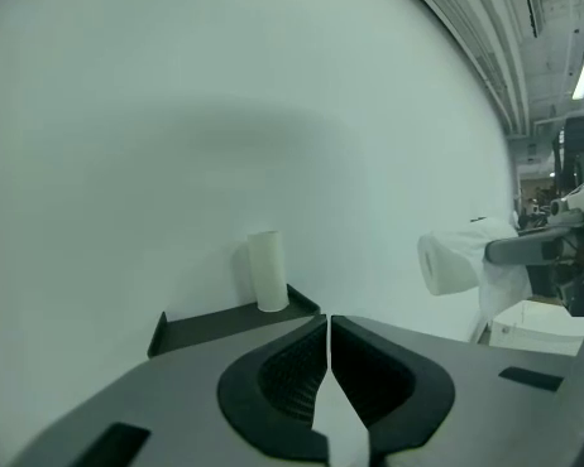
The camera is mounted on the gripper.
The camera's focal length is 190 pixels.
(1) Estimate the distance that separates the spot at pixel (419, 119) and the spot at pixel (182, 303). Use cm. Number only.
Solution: 78.9
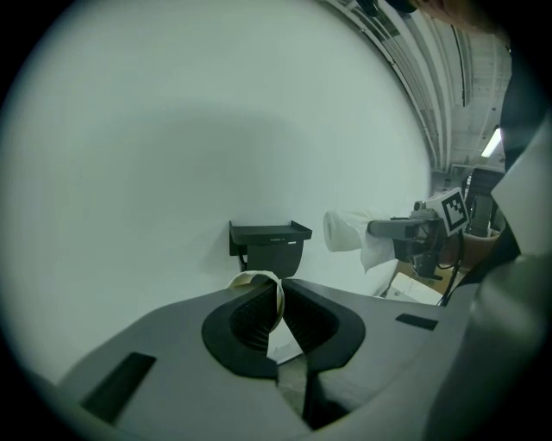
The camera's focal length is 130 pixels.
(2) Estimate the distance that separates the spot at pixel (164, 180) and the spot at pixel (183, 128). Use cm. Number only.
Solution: 11.8
